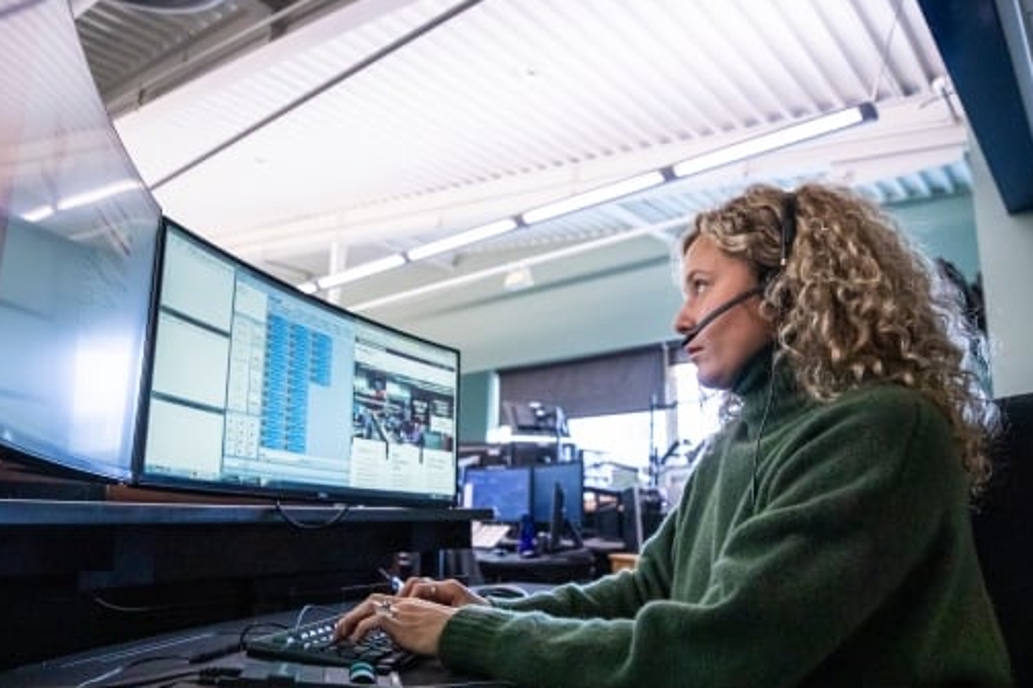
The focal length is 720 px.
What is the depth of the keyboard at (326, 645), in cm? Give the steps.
Edges: (242, 643), (413, 656)
True span ≈ 18.8 cm
Span in the image = √((413 − 242)² + (656 − 643)²) = 171 px
Distance = focal length × true span / span in the image = 720 × 18.8 / 171 = 79.2 cm
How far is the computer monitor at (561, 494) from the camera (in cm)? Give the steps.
Edges: (571, 460), (571, 527)
True span ≈ 32.2 cm
Span in the image = 527 − 460 = 67 px
Distance = focal length × true span / span in the image = 720 × 32.2 / 67 = 346.0 cm
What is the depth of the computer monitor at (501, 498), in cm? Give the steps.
Edges: (462, 495), (531, 495)
True span ≈ 35.1 cm
Span in the image = 531 − 462 = 69 px
Distance = focal length × true span / span in the image = 720 × 35.1 / 69 = 366.3 cm
